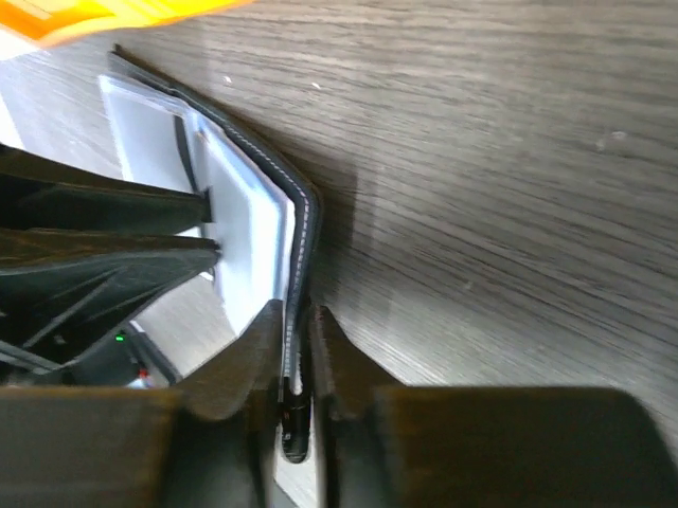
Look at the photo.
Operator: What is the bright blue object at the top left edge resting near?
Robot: The object at the top left edge is yellow-orange, not blue, and it is near the grey wood-grain surface.
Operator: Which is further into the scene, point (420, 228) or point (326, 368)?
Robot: point (420, 228)
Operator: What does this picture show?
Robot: A close-up view over a grey wood-grain surface shows gripper jaws at the bottom holding a black stitched item with clear or whitish sheets, with dark pointed parts at the left and a bright yellow-orange object at the top left.
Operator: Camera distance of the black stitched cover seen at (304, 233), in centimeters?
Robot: 13.7 centimetres
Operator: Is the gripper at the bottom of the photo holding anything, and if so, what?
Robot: Yes, its jaws are holding the end of a black item with a stitched edge.
